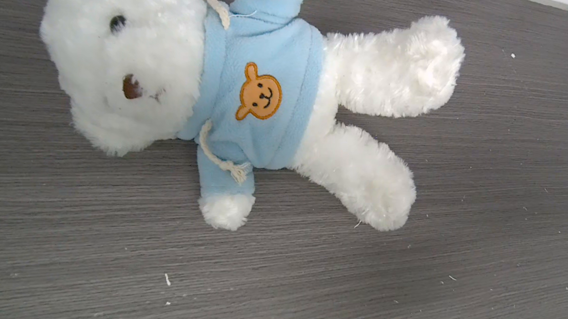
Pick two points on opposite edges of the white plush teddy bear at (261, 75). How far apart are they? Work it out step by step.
Real size ≈ 28.6 cm
Opposite edges: (59, 75), (456, 75)
Size in the image = 456 - 59 = 397 px
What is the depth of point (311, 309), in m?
0.299
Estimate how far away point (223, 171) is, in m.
0.254
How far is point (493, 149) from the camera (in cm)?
42.8
